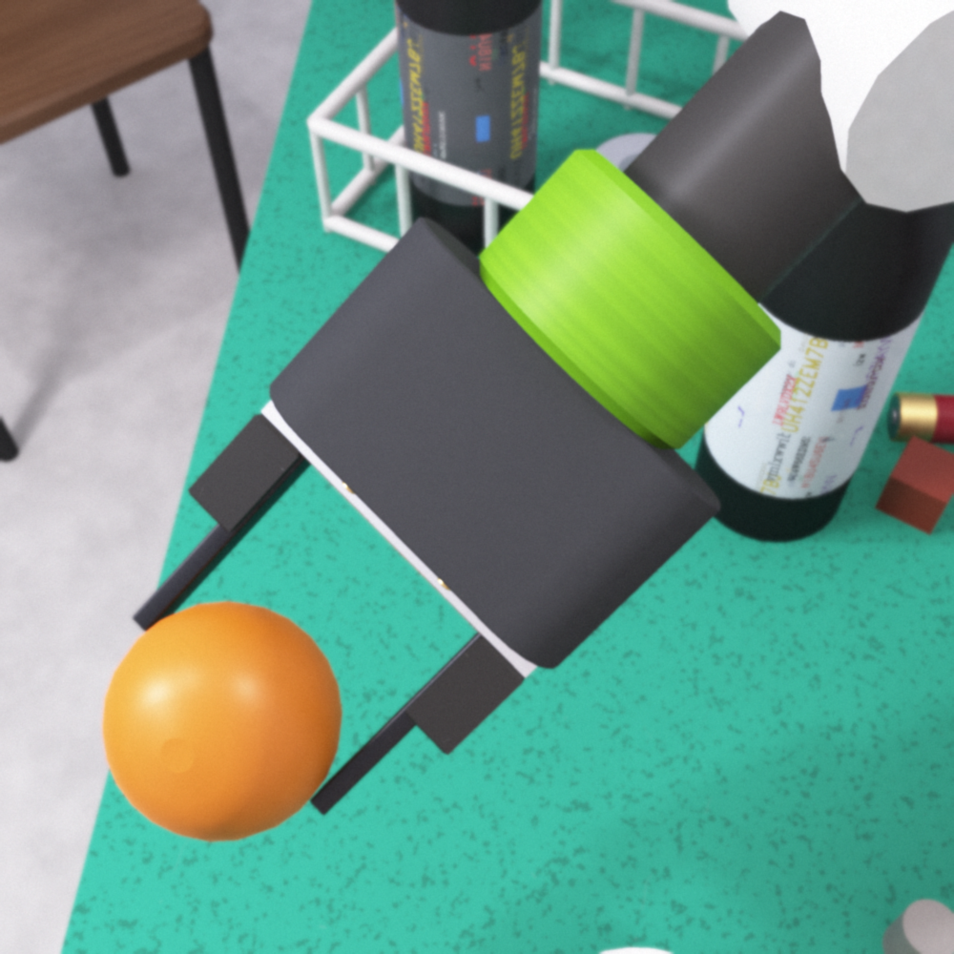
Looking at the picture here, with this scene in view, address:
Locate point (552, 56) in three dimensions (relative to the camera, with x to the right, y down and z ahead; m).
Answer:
(0.050, -0.275, 0.791)

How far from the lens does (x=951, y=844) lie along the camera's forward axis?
1.686 ft

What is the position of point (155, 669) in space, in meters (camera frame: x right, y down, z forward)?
(-0.082, 0.049, 0.307)

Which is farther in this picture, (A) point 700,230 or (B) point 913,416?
(B) point 913,416

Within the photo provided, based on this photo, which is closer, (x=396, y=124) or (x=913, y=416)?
(x=913, y=416)

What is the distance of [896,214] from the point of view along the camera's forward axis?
0.435m

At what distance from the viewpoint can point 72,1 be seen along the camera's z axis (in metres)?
1.327

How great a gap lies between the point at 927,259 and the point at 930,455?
170 mm

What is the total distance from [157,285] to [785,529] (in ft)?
4.290

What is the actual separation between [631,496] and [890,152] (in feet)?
0.316

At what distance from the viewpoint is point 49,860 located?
124.7cm

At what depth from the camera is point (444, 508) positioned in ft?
0.965

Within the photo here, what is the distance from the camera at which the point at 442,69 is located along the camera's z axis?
612 millimetres

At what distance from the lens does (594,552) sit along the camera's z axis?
28.9cm

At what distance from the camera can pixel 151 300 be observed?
5.564 ft

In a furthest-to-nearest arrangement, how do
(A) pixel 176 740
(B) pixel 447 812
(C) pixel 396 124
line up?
(C) pixel 396 124 → (B) pixel 447 812 → (A) pixel 176 740

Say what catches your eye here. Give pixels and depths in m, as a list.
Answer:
- block (919, 486): 0.584 m

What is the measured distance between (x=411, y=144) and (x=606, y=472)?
433mm
